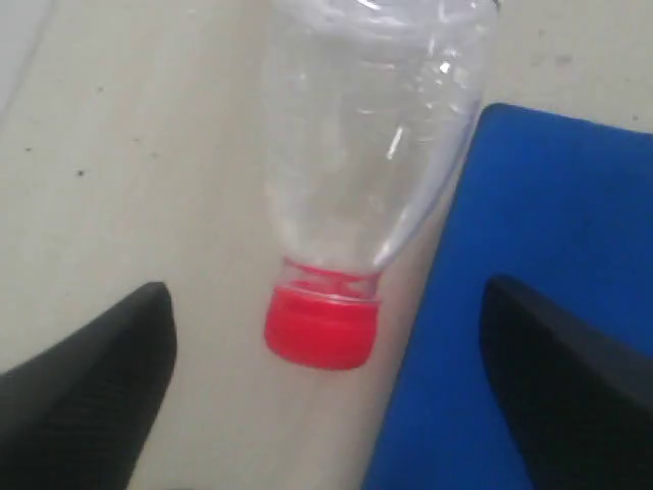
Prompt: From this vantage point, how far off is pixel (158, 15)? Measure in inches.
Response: 8.6 in

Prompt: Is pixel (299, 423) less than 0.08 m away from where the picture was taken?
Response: no

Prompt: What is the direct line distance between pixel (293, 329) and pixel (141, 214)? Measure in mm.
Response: 81 mm

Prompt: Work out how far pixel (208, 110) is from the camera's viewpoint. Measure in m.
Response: 0.204 m

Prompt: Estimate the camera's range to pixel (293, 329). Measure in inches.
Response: 6.9 in

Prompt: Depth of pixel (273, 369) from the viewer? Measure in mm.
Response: 181 mm

